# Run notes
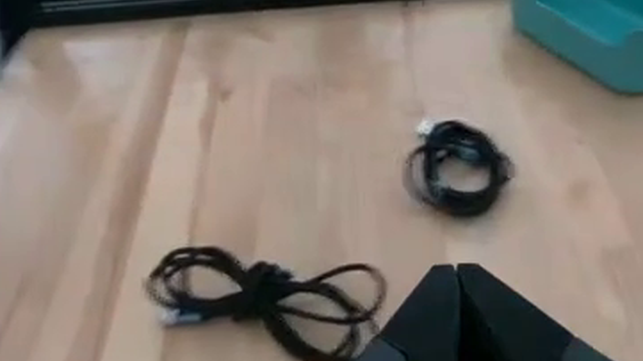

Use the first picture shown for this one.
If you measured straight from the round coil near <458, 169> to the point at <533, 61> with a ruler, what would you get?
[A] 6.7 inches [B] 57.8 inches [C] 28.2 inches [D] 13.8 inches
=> [A] 6.7 inches
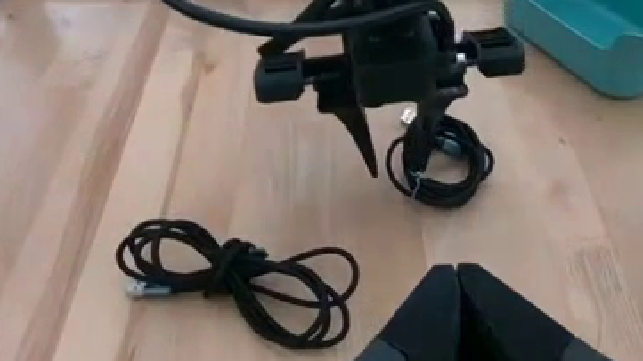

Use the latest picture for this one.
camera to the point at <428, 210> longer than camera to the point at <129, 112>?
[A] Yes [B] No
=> [B] No
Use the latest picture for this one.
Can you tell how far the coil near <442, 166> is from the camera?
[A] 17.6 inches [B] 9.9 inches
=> [A] 17.6 inches
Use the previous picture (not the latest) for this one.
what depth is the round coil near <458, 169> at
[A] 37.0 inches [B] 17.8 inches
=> [B] 17.8 inches
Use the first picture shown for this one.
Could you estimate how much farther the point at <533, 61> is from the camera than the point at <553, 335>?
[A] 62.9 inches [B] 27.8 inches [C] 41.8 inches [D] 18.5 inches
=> [D] 18.5 inches
